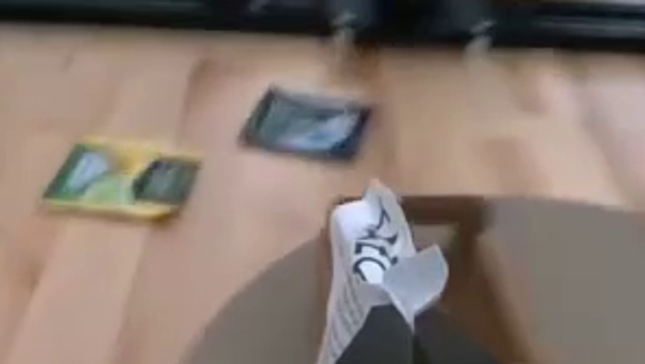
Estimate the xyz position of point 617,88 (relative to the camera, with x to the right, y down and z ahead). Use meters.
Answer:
(0.224, -0.071, 0.535)

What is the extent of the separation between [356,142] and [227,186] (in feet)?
0.292

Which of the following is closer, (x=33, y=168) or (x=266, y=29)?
(x=33, y=168)

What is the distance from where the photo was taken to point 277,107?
1.566 ft

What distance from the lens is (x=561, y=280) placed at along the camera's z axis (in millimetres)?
364

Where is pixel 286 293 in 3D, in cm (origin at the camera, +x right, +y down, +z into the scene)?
(-1.7, 5.5, 34.7)

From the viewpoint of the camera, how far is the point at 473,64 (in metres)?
0.550

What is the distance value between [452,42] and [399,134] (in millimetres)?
136

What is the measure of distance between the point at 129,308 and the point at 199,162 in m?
0.116

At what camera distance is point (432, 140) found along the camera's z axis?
0.463 metres

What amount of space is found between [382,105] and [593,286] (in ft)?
0.646

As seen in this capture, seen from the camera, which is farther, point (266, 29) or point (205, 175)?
point (266, 29)

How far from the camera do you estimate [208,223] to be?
1.262 ft

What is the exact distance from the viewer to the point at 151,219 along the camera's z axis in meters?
0.385

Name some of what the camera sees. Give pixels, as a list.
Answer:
- sachet [367, 267]

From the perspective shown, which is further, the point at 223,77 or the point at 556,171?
the point at 223,77

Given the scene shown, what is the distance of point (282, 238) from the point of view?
1.240 feet

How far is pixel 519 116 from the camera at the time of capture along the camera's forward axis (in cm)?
49.4
